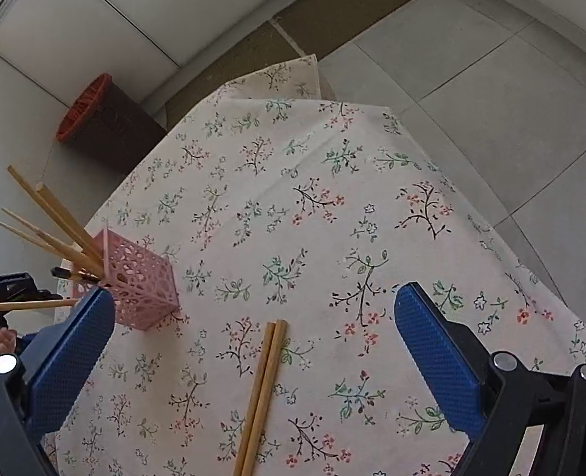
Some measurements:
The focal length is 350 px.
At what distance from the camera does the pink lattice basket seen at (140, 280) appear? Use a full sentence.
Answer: The estimated depth of the pink lattice basket seen at (140, 280) from the camera is 34.2 cm.
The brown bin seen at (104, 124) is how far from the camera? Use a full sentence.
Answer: The brown bin seen at (104, 124) lies at roughly 84.8 cm from the camera.
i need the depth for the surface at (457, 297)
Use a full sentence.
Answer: Measured from the camera, the surface at (457, 297) is 23.0 cm away.
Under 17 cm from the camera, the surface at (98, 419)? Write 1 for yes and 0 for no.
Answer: 0
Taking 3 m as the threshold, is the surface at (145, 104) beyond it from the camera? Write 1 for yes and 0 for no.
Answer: 0
